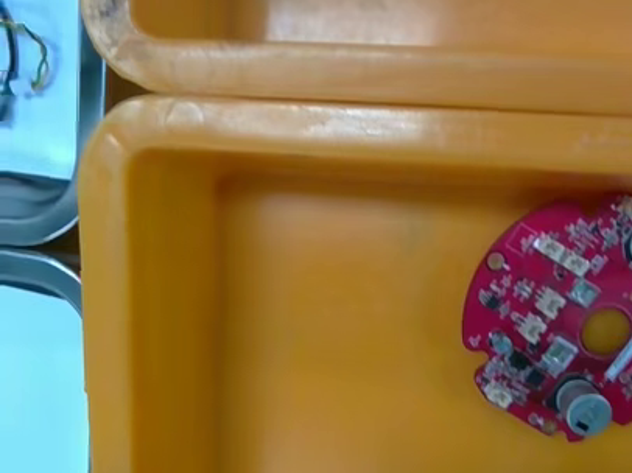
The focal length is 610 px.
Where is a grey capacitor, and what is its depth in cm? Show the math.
Location: (582, 408)
Edge pixels: (561, 387), (603, 429)
Span in the image = √((603 − 561)² + (429 − 387)²) = 59 px
Real span ≈ 2.0 cm
Distance = focal length × real span ÷ span in the image = 610 × 2.0 ÷ 59 = 20.7 cm
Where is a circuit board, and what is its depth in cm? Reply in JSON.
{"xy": [530, 305], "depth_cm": 22.2}
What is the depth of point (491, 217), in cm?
23.1
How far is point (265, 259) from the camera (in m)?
0.247
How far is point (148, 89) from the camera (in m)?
0.178
